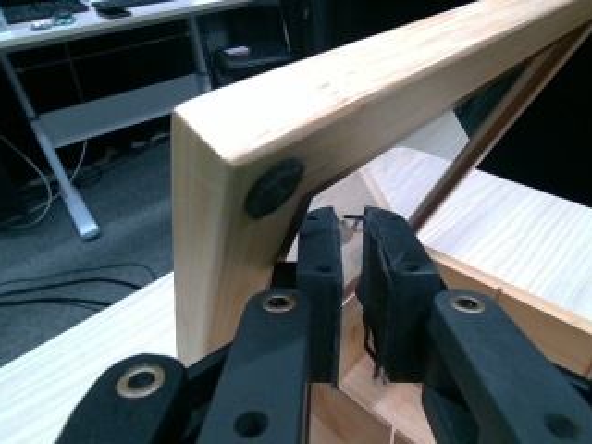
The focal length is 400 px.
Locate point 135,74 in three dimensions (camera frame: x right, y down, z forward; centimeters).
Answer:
(-70.5, -65.0, 180.2)

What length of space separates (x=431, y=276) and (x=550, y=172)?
1006 millimetres

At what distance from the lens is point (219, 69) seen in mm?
2038

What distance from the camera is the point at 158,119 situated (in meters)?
2.289

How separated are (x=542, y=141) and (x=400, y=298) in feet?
3.248

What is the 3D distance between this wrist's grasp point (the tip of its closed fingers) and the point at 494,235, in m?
0.399

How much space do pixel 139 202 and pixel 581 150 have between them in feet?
5.390

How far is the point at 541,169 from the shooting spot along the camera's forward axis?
913 mm

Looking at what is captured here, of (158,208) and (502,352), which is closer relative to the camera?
(502,352)

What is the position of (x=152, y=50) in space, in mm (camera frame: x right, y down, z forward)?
(-630, -754, 1793)

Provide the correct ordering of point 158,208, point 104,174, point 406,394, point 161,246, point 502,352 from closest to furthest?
point 502,352 < point 406,394 < point 161,246 < point 158,208 < point 104,174

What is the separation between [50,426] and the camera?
0.322 meters

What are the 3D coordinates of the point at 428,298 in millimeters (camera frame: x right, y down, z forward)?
(25, 15, 76)

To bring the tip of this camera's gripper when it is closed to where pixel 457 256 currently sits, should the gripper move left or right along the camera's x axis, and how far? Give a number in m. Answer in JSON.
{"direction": "right", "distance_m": 0.161}

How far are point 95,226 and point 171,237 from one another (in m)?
0.306

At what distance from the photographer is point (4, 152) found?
5.820 feet

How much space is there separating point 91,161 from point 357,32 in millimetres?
1509

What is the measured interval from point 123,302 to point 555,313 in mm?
393

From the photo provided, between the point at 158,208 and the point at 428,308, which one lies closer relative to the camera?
the point at 428,308

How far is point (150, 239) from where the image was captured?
5.201 feet

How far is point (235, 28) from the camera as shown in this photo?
2275 millimetres

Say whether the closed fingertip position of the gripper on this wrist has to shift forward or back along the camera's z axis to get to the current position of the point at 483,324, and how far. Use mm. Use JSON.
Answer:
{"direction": "back", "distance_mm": 48}

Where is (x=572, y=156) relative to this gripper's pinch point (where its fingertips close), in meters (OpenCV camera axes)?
(0.591, -0.151, 0.733)

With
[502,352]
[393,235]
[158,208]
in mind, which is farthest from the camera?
[158,208]

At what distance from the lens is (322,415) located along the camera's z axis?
11.23 inches

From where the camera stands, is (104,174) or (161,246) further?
(104,174)

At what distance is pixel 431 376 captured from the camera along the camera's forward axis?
0.075m
